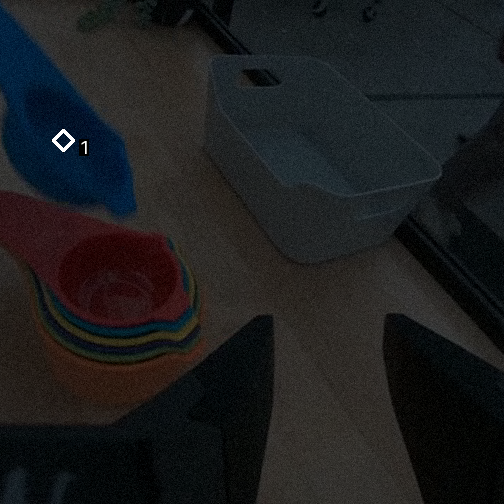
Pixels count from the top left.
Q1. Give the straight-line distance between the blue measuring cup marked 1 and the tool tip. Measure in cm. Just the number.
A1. 14.7

